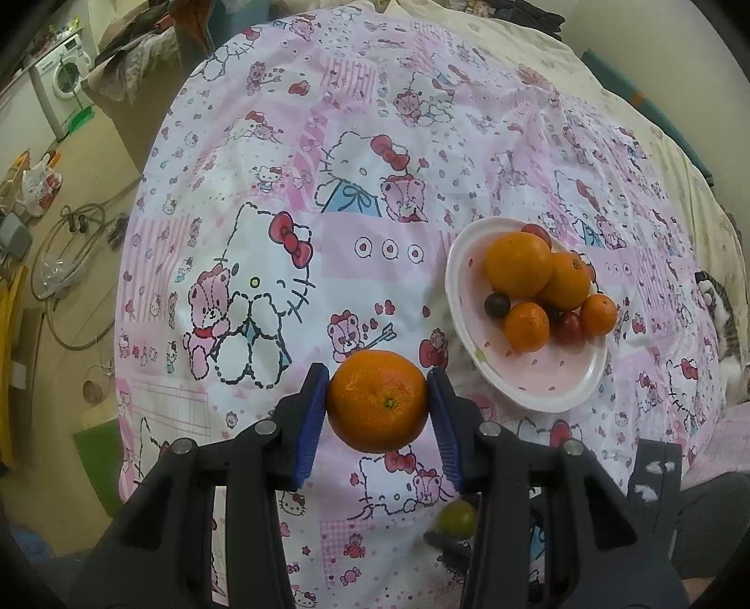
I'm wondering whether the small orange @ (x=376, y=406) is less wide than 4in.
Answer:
yep
